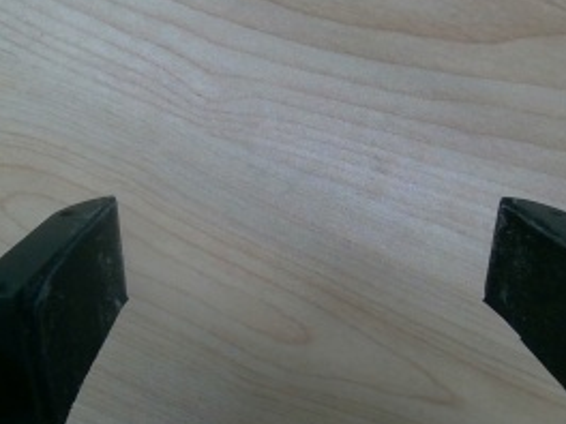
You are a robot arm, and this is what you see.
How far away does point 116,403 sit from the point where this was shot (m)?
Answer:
0.144 m.
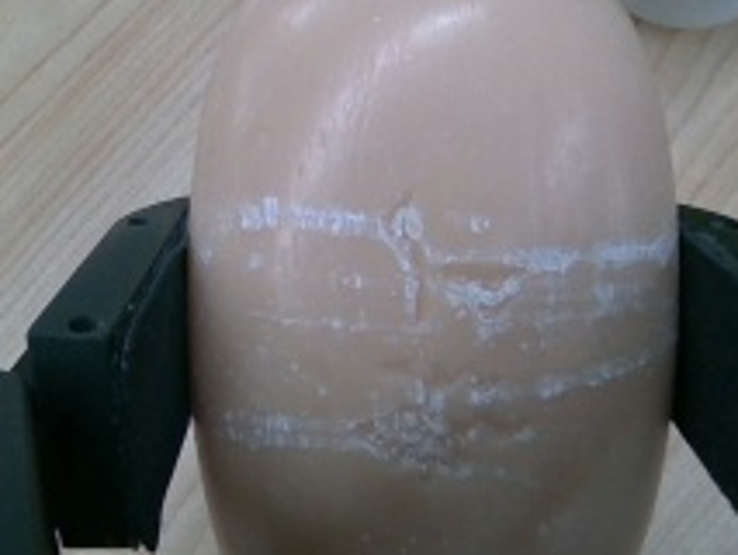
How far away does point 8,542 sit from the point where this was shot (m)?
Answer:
0.052 m.
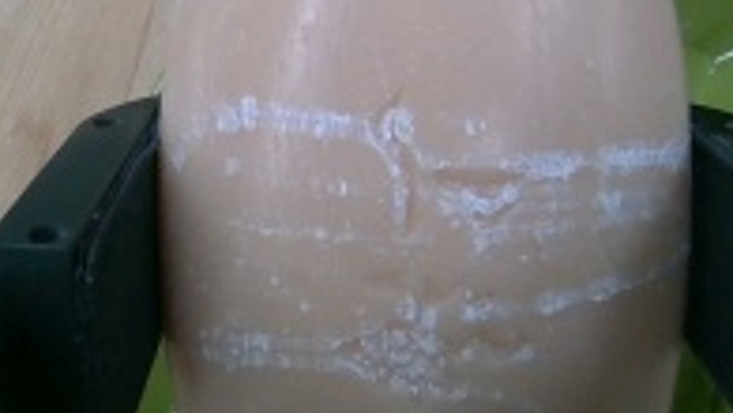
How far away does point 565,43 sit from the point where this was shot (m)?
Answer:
0.073 m.
